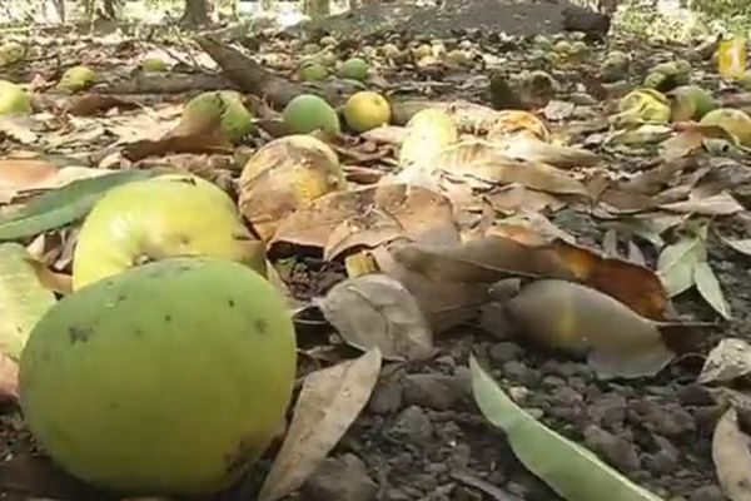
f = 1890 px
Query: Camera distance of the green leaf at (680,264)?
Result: about 112.4 centimeters
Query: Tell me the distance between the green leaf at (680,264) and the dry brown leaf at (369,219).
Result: about 18.7 centimeters
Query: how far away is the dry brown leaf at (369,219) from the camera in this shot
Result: about 111.5 centimeters
